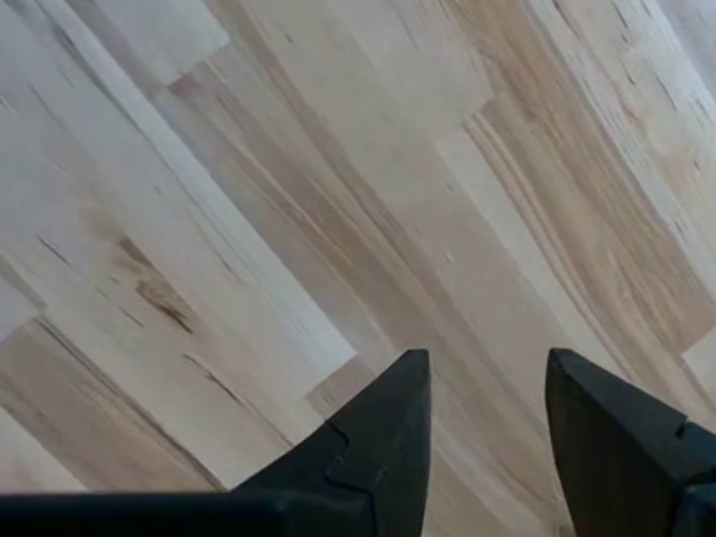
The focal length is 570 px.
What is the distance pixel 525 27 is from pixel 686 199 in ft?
0.399

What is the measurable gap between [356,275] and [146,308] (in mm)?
93

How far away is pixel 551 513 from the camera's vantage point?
293 millimetres

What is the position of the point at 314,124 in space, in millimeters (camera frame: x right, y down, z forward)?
(-19, -65, 263)

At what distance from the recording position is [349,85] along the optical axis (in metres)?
0.262

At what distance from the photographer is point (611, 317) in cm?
28.2

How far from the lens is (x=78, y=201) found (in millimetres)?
262

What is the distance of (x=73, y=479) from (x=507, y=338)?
0.211 meters

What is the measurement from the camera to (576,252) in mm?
277

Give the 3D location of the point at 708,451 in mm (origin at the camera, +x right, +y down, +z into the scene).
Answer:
(41, 21, 61)

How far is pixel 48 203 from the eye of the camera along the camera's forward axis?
0.859ft

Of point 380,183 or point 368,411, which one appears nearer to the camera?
point 368,411

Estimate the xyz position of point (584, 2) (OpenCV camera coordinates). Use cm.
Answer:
(10.9, -12.8, 26.3)

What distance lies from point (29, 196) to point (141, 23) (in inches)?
3.40

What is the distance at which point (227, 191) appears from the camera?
265mm

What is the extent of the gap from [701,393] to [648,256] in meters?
0.085

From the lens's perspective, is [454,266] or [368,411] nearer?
[368,411]

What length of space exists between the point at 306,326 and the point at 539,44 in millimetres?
173

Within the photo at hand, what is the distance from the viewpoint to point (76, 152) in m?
0.260

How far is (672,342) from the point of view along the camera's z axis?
0.285 metres
